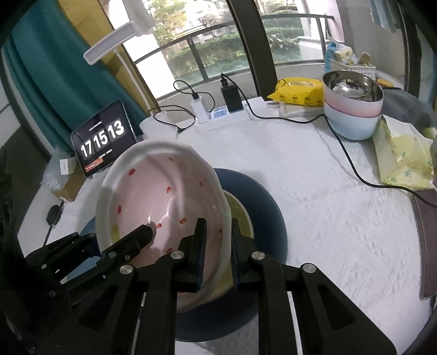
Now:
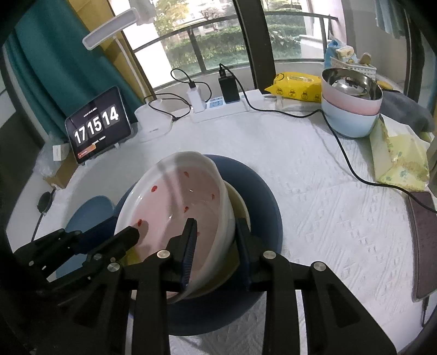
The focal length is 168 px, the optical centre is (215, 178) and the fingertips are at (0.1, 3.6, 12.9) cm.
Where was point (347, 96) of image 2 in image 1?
[348, 100]
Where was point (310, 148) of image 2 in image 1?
[315, 154]
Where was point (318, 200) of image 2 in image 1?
[324, 206]
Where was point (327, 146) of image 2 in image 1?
[331, 151]
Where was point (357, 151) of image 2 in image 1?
[361, 154]
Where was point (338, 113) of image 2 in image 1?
[341, 117]
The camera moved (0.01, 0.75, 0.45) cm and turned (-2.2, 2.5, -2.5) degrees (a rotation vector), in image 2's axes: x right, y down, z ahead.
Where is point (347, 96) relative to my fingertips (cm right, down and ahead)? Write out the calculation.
Same point in image 1: (348, 100)
Lens distortion: too large to triangulate
Depth by eye ≈ 16.4 cm
Right of the camera ≈ 18.9 cm
Down from the camera ≈ -11.8 cm
From the fingertips = (right, down, depth) - fingertips = (18.9, -11.8, 16.4) - (0.1, 3.6, 12.9) = (18.8, -15.4, 3.5) cm
Between the fingers? no
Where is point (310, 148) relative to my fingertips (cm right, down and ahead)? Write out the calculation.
Same point in image 1: (315, 154)
Lens distortion: too large to triangulate
Depth by eye ≈ 24.5 cm
Right of the camera ≈ 15.6 cm
Down from the camera ≈ -4.9 cm
From the fingertips = (right, down, depth) - fingertips = (15.6, -4.9, 24.5) - (0.1, 3.6, 12.9) = (15.5, -8.5, 11.6) cm
Between the fingers? no
